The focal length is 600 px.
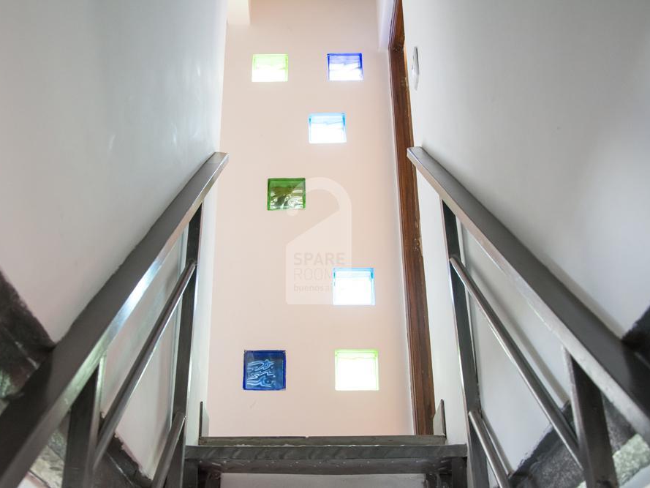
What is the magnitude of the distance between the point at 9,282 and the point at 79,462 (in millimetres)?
353

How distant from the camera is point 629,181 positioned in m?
0.91

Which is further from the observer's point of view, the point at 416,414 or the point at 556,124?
the point at 416,414

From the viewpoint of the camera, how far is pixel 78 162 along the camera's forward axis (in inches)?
41.5

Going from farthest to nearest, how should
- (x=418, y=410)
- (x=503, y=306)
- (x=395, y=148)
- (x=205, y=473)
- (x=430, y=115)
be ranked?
(x=395, y=148) → (x=418, y=410) → (x=430, y=115) → (x=205, y=473) → (x=503, y=306)

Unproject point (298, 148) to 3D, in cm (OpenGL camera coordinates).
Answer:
(-17, 62, -385)

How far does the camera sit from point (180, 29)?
1775 millimetres

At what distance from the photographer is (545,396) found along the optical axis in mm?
1110

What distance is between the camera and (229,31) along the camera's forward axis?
13.8 feet

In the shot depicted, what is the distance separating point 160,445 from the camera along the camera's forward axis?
1.55m

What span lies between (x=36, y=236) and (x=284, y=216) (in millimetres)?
2795

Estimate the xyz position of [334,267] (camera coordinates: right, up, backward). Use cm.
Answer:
(6, -14, -357)

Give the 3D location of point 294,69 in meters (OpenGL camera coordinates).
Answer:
(-0.21, 1.20, -4.10)

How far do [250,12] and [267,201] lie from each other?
147 cm

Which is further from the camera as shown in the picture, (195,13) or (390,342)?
(390,342)

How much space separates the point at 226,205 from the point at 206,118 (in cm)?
160

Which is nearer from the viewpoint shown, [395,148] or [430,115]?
[430,115]

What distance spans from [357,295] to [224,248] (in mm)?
856

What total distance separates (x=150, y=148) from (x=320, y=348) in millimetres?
2104

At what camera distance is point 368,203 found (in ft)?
12.2

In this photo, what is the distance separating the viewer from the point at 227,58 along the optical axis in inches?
163

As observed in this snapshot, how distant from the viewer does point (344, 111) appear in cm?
397

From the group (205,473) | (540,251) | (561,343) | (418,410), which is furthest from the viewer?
(418,410)
